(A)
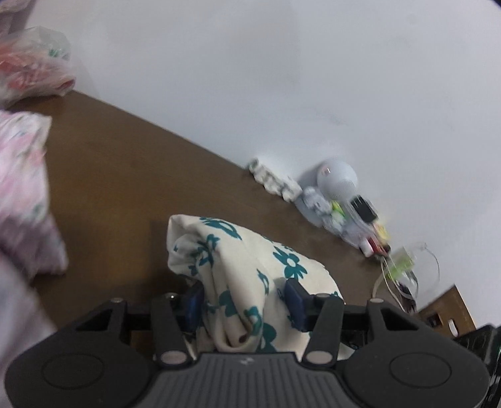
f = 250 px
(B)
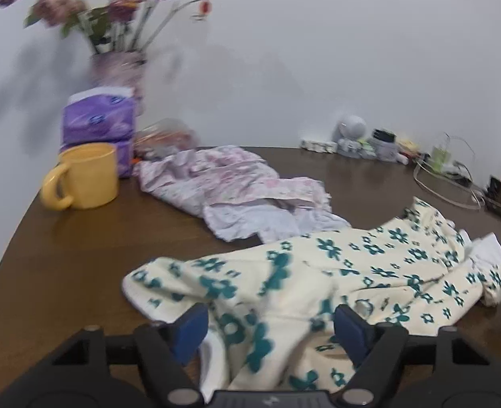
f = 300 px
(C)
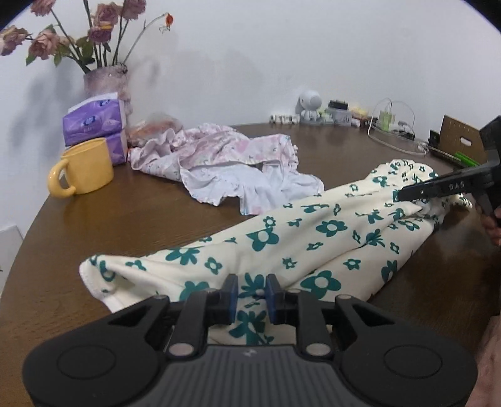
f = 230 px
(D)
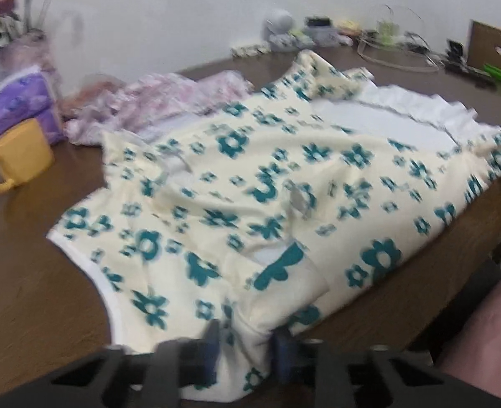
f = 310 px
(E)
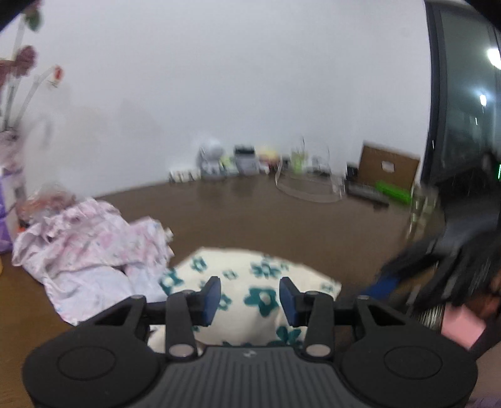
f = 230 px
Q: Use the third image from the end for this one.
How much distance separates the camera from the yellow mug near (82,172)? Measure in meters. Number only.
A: 0.311
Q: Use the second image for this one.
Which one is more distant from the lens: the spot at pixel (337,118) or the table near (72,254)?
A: spot at pixel (337,118)
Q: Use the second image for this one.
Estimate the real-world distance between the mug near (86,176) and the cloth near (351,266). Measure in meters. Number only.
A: 0.373
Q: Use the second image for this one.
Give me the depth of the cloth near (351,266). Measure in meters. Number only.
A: 0.305
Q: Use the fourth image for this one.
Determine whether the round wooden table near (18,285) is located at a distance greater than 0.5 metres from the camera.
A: no
